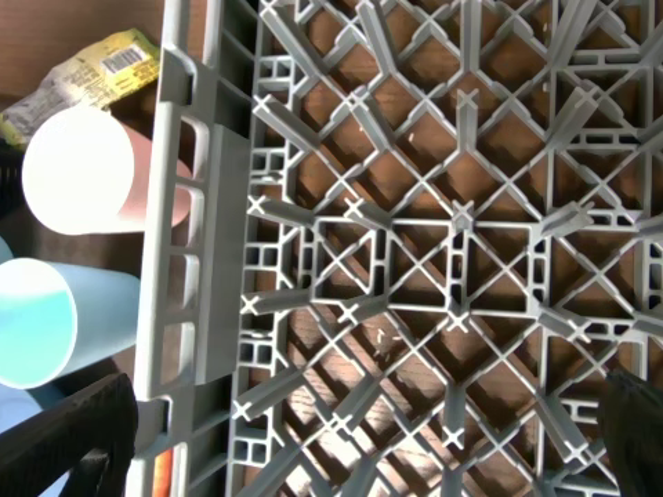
Across and up/down, how far is the pale pink cup at <89, 153> from where the TCP is pointing in m? Digits only. Count right and up as positive.
-0.169, 0.011
How far to go forward till I'm level with the pale pink cup at <89, 153> in m? Digits only.
0.190
